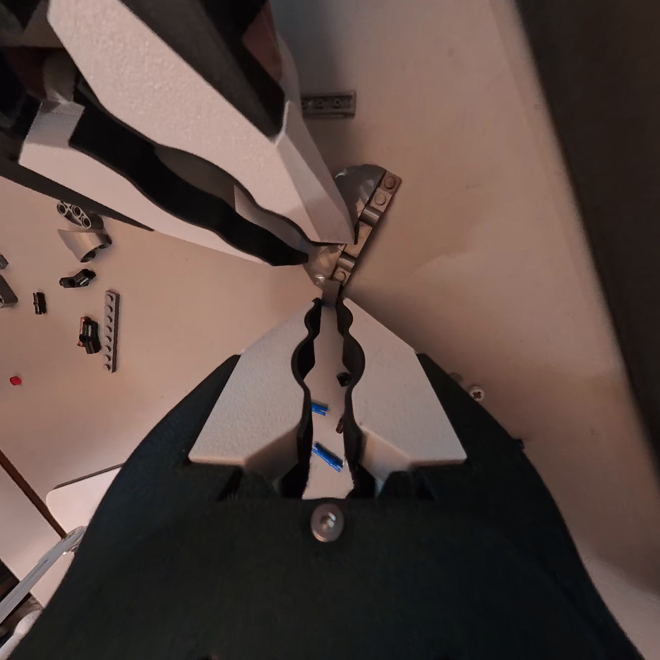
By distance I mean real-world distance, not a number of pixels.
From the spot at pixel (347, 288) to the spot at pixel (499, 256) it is 7.5 cm.
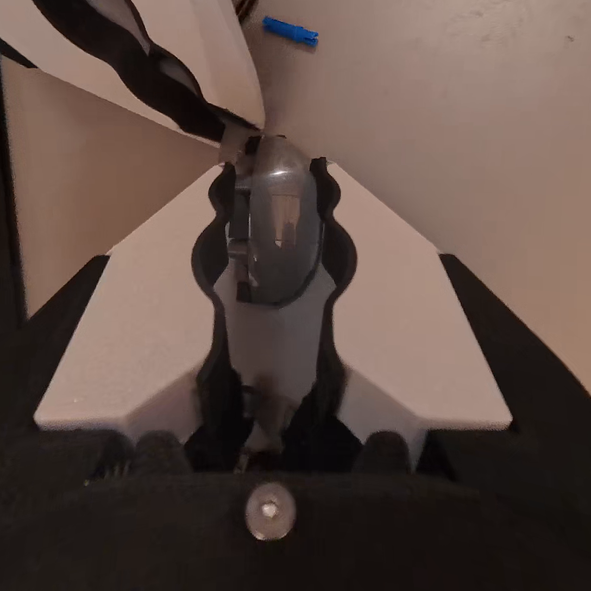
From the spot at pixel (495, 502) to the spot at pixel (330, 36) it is 15.4 cm.
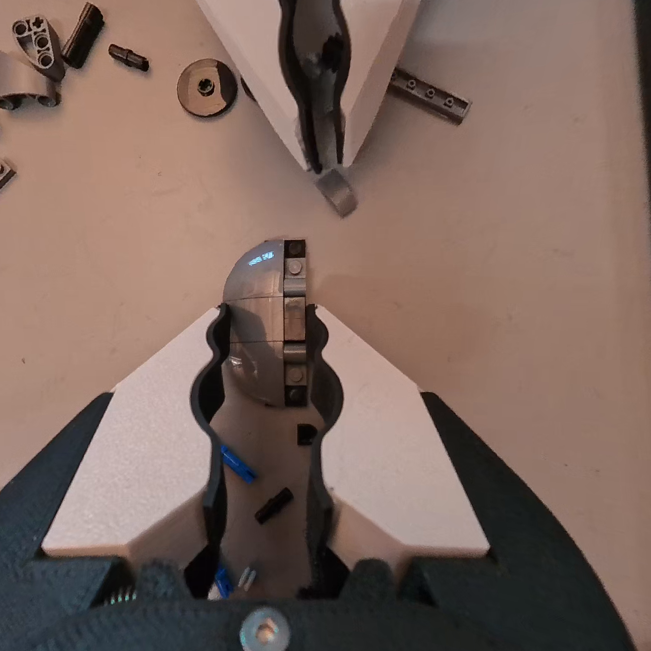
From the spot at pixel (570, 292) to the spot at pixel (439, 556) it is 13.6 cm.
